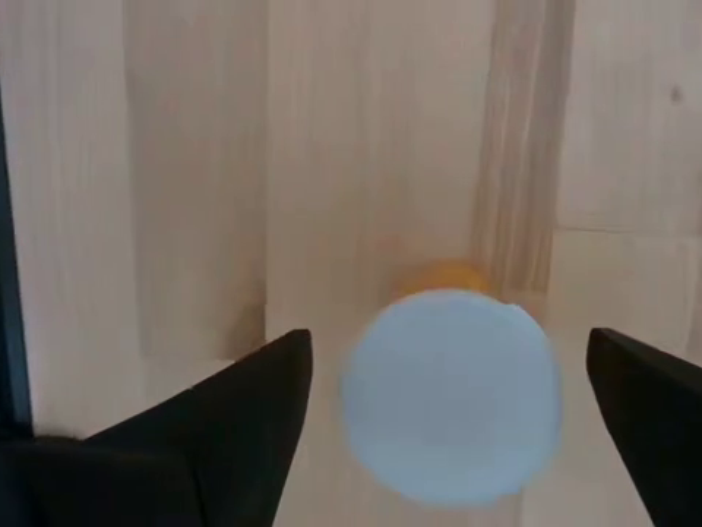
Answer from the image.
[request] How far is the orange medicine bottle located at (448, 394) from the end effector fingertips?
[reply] 18 millimeters.
